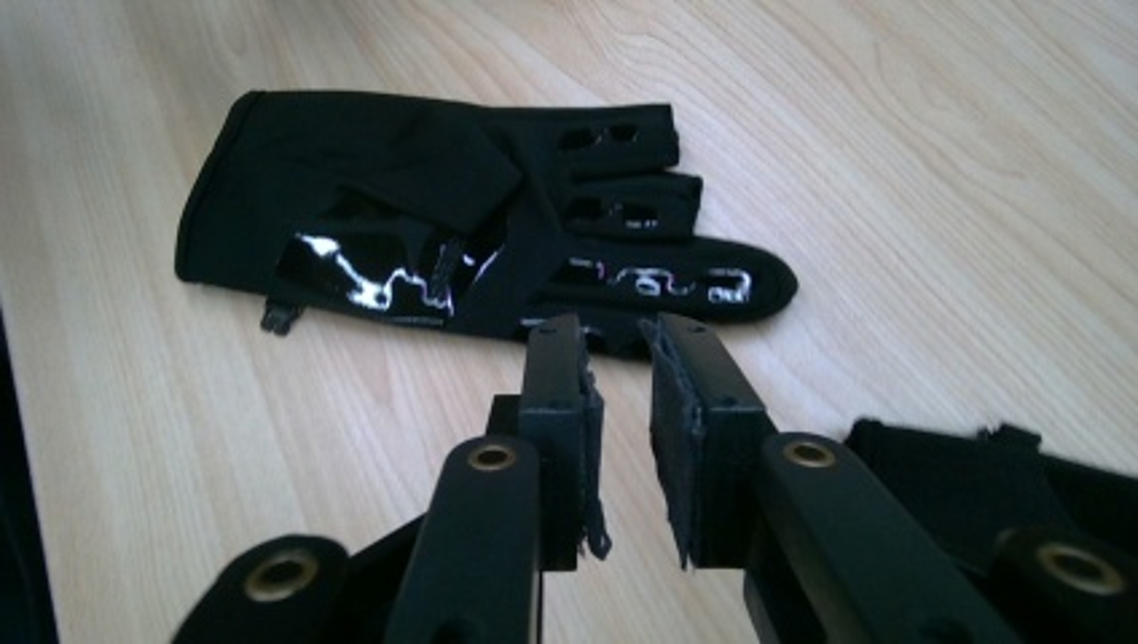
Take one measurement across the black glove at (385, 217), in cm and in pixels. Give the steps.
True size ≈ 18.6 cm
Edges: (186, 209), (690, 231)
Size in the image = √((690 − 186)² + (231 − 209)²) = 504 px
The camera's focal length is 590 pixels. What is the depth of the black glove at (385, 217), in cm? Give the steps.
Distance = focal length × true size / size in the image = 590 × 18.6 / 504 = 21.8 cm
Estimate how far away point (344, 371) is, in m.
0.206
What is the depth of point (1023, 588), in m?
0.053
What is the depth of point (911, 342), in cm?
19.0
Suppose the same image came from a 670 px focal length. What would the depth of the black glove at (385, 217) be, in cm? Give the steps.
Distance = focal length × true size / size in the image = 670 × 18.6 / 504 = 24.7 cm
